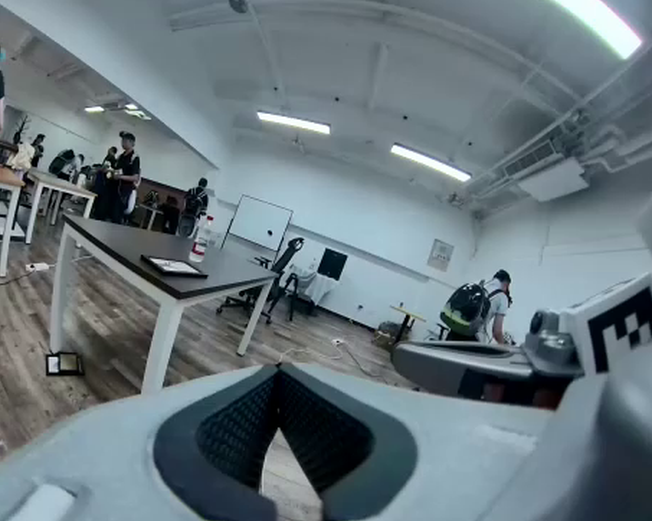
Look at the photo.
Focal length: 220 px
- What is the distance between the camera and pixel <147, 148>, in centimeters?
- 414.5 centimeters.
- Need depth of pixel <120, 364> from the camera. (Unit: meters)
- Approximately 0.829 meters.
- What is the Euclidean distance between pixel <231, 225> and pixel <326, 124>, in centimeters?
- Estimated: 275.8 centimeters.
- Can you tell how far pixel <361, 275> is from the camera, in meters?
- Estimated at 4.413 meters.
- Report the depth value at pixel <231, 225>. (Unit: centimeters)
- 427.1 centimeters or so.
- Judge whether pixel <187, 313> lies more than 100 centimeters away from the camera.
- yes
